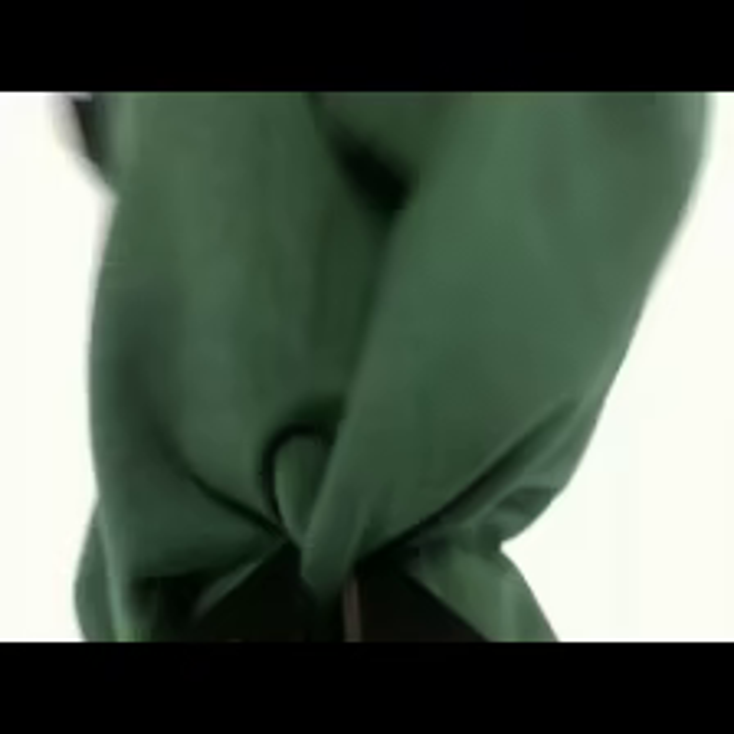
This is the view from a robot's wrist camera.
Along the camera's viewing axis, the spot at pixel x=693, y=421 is 26.7 cm out.
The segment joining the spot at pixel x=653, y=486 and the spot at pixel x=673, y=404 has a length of 3.0 cm.
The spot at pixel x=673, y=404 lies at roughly 26.8 cm from the camera.
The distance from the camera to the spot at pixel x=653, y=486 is 27.1 cm.
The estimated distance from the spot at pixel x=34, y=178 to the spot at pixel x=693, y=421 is 26.4 cm.
